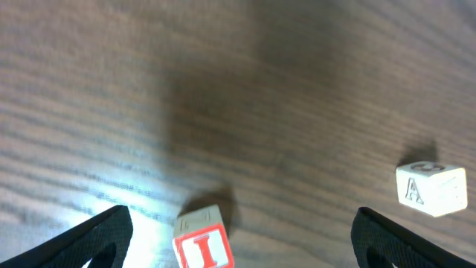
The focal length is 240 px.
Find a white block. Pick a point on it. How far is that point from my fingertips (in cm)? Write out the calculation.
Where the fingertips would meet: pixel (237, 219), depth ~ 9.5 cm
White block: pixel (431, 189), depth ~ 16.8 cm
Ahead = object depth - fingertip depth = 16.8 - 9.5 = 7.3 cm
Right of the fingertips ~ 13.6 cm
Down from the fingertips ~ 0.5 cm
Distance = sqrt(ahead**2 + right**2 + down**2) = sqrt(7.3**2 + 13.6**2 + 0.5**2) = 15.4 cm
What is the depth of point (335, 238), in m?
0.19
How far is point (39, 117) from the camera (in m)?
0.14
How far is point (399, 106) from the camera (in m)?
0.19
